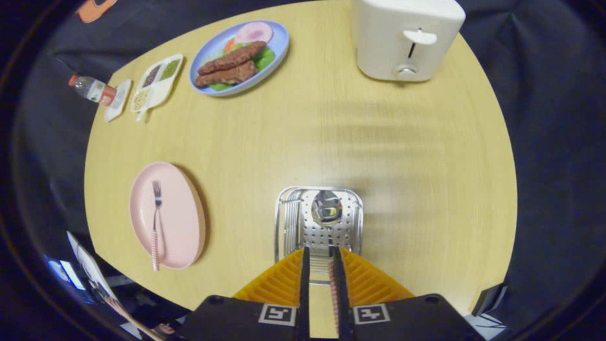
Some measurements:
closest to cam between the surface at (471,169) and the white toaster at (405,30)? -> The white toaster at (405,30) is the nearer one.
